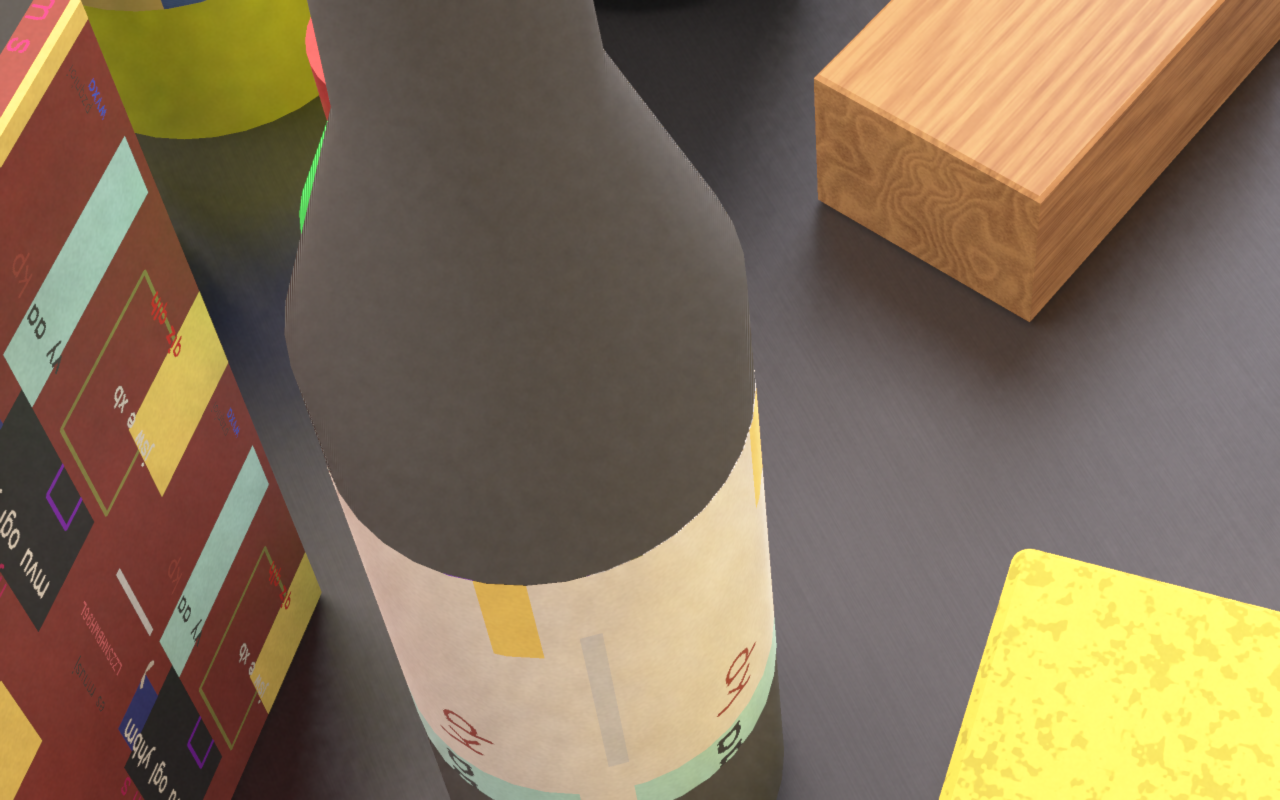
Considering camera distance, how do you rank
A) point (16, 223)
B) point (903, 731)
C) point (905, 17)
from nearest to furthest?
point (16, 223)
point (903, 731)
point (905, 17)

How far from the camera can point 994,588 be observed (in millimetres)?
425

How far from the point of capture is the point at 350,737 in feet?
1.376

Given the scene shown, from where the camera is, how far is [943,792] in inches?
14.29

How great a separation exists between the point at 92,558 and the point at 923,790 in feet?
0.496

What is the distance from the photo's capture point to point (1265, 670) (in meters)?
0.368

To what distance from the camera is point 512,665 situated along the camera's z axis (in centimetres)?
32.1

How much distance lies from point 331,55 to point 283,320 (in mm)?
230

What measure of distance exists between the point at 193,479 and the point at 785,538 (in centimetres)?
11.9

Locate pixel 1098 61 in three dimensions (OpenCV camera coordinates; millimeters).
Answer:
(87, -65, 442)

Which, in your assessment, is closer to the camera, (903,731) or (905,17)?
(903,731)

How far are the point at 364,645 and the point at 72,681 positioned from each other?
0.303 feet

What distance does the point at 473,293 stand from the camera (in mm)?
265

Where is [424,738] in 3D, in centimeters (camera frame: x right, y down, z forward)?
(-3.9, 6.1, 41.8)

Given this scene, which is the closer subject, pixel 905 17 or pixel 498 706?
pixel 498 706

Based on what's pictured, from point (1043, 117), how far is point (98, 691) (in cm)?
20.3

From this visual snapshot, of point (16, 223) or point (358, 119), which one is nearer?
point (358, 119)

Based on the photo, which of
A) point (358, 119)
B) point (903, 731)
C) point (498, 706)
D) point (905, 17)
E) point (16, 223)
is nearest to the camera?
point (358, 119)

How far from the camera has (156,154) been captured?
1.645ft

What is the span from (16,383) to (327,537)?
13.9 centimetres

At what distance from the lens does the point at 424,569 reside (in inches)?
12.00

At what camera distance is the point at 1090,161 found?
1.429 ft

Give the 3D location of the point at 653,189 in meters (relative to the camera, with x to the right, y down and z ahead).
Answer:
(0.002, -0.025, 0.273)
